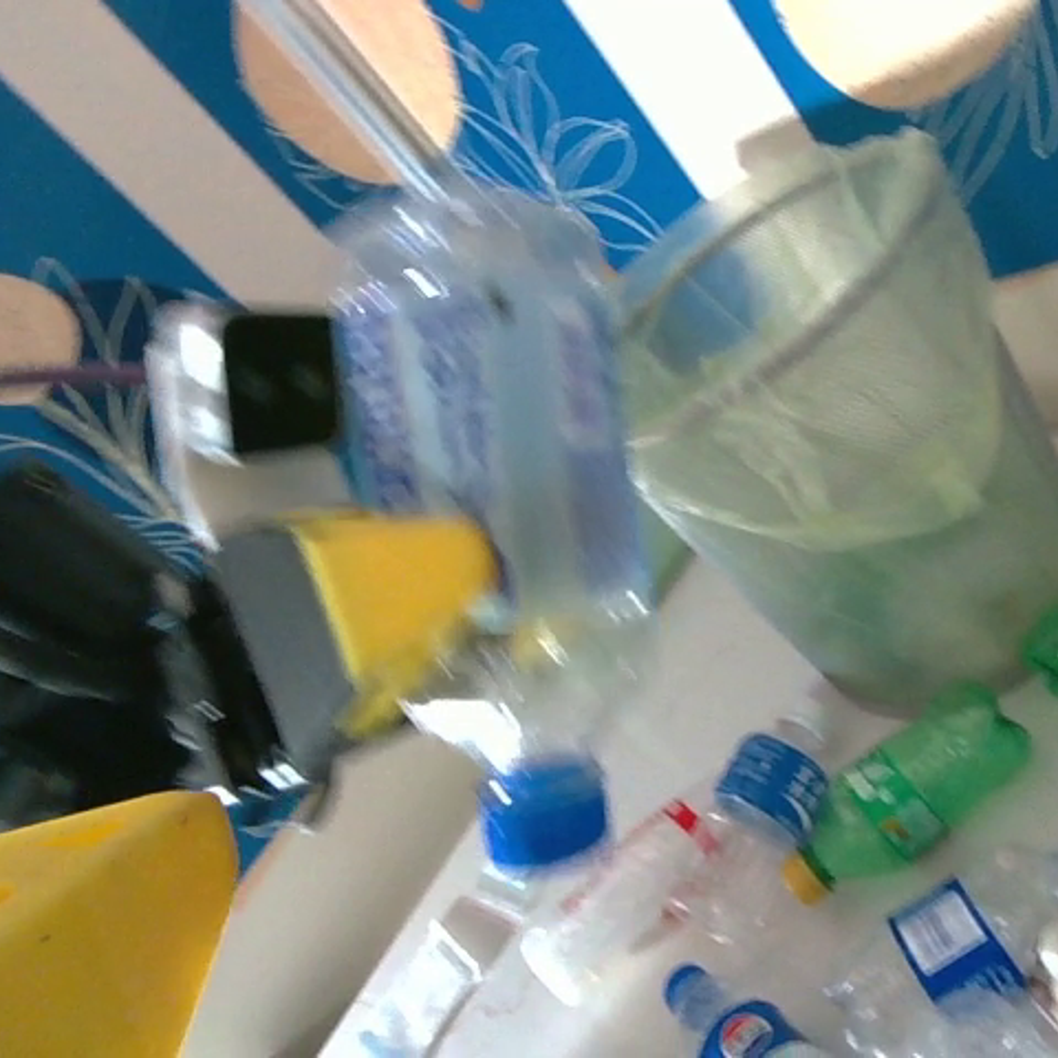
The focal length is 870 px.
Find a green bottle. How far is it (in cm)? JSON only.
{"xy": [924, 776], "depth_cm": 47.3}
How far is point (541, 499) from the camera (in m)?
0.198
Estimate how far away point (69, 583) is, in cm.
25.4
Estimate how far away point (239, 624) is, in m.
0.211
